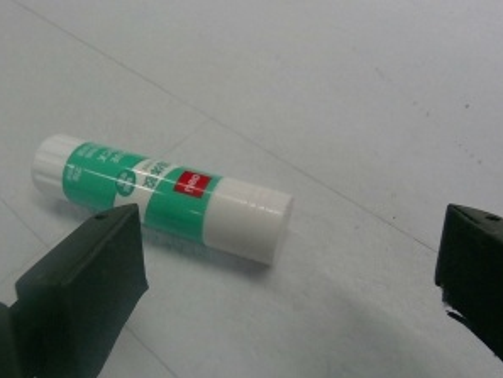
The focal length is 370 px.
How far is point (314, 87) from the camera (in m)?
0.20
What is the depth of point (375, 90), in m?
0.20
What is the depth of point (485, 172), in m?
0.17
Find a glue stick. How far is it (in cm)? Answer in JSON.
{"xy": [224, 212], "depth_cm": 12.4}
